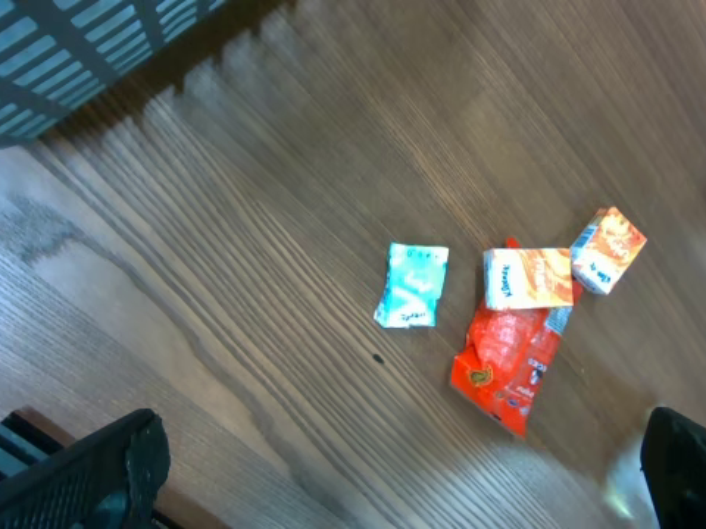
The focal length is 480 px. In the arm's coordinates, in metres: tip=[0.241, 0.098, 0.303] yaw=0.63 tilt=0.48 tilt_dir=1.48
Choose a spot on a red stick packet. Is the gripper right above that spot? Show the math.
Red stick packet: pixel (514, 337)
Going straight down, the gripper lands at: (280, 267)
Gap right in the picture: about 0.200 m
Gap up in the picture: about -0.065 m
Picture right, in the arm's axes = (cos(yaw), sin(yaw)) = (cos(0.63), sin(0.63)) = (0.808, 0.589)
Picture up, in the arm's axes = (-sin(yaw), cos(yaw)) = (-0.589, 0.808)
Move = gap right * picture right + gap up * picture up = 0.200 * (0.808, 0.589) + (-0.065) * (-0.589, 0.808) = (0.200, 0.065) m
Goal = tip + move = (0.241, 0.098) + (0.200, 0.065) = (0.441, 0.163) m
Distance to move = sqrt(0.200^2 + 0.065^2) = 0.210 m
Lined up (within 0.02 m)? 0.210 >= 0.02, so no
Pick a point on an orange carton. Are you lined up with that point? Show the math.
Orange carton: pixel (608, 244)
Going straight down, the gripper lands at: (280, 267)
Gap right in the picture: about 0.309 m
Gap up in the picture: about 0.017 m
Picture right, in the arm's axes = (cos(yaw), sin(yaw)) = (cos(0.63), sin(0.63)) = (0.808, 0.589)
Picture up, in the arm's axes = (-sin(yaw), cos(yaw)) = (-0.589, 0.808)
Move = gap right * picture right + gap up * picture up = 0.309 * (0.808, 0.589) + 0.017 * (-0.589, 0.808) = (0.240, 0.196) m
Goal = tip + move = (0.241, 0.098) + (0.240, 0.196) = (0.481, 0.294) m
Distance to move = sqrt(0.240^2 + 0.196^2) = 0.310 m
Lined up (within 0.02 m)? 0.310 >= 0.02, so no
